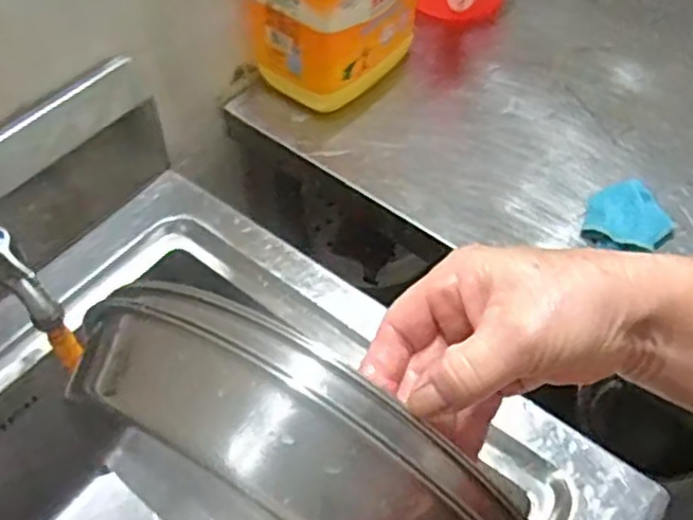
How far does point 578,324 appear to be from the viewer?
11.56 inches

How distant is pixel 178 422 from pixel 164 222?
488 mm

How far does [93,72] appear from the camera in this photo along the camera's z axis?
71.4 centimetres

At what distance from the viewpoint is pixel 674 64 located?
3.104ft

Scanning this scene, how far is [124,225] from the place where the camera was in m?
0.802

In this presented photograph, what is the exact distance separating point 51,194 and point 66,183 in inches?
0.82

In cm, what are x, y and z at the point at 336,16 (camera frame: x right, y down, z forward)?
(-1.1, -27.0, 77.4)

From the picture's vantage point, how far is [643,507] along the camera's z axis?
0.602 metres

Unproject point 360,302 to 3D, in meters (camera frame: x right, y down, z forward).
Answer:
(0.015, 0.042, 0.723)

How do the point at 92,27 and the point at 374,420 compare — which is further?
the point at 92,27

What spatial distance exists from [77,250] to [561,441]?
53.7 cm

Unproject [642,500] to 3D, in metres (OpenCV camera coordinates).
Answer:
(0.246, 0.199, 0.606)

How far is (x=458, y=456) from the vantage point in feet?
1.051

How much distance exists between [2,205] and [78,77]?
0.146 m

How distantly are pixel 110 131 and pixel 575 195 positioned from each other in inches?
20.32

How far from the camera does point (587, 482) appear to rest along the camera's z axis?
0.617m

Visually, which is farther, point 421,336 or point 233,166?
point 233,166

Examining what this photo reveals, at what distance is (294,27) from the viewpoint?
31.56 inches

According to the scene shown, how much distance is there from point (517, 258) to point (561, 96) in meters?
0.666

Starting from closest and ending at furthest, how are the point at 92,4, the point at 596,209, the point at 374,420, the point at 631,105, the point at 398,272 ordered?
the point at 374,420
the point at 92,4
the point at 596,209
the point at 631,105
the point at 398,272

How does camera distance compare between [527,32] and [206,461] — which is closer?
[206,461]

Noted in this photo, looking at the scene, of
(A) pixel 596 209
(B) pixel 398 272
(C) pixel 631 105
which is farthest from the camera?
(B) pixel 398 272

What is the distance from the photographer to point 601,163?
2.733 ft
